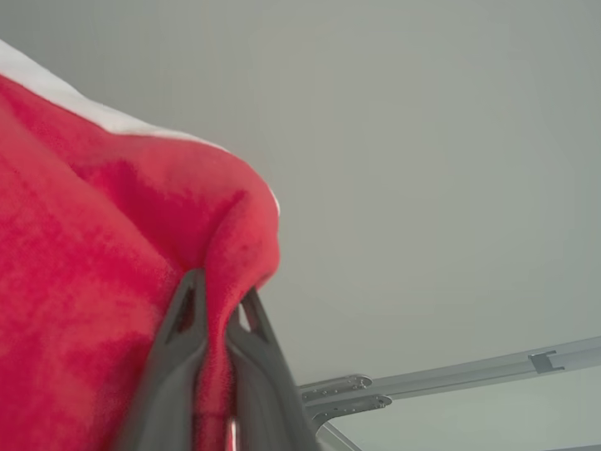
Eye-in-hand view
Question: Which is the more faraway one, point (219, 29) or point (530, 271)?
Answer: Point (530, 271).

Question: Please compare point (437, 101) and point (449, 245) and say which is nearer to the camera.
Answer: Point (437, 101).

Question: how far away is point (413, 257) from the camera in this shot
Answer: 20.4 inches.

Question: how far away is point (573, 194) from the camera in this shot
Answer: 17.6 inches.

Question: Estimate the distance between the camera and point (583, 56).
Answer: 15.2 inches.

